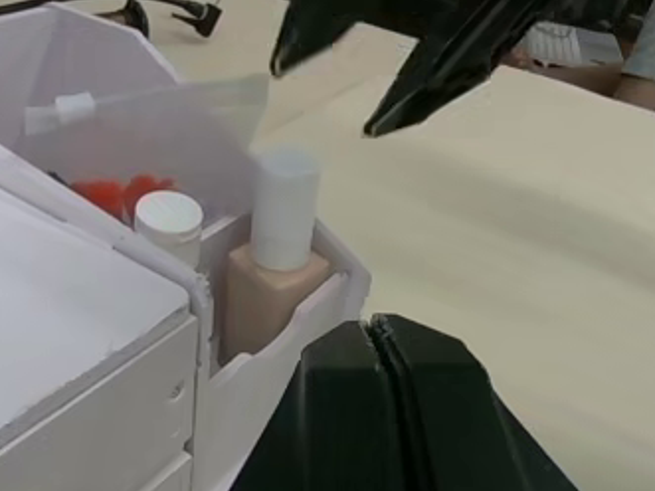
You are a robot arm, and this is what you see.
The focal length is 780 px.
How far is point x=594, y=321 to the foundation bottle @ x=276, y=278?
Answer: Approximately 8.4 in.
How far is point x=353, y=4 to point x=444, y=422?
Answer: Approximately 9.5 in.
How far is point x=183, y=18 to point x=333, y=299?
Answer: Approximately 18.0 in.
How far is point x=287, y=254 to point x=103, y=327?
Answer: Approximately 4.5 in.
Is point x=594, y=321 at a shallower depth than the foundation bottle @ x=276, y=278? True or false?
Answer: False.
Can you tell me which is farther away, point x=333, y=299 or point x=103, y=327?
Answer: Point x=333, y=299.
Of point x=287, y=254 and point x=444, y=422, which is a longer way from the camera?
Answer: Point x=287, y=254.
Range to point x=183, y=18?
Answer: Approximately 27.2 in.
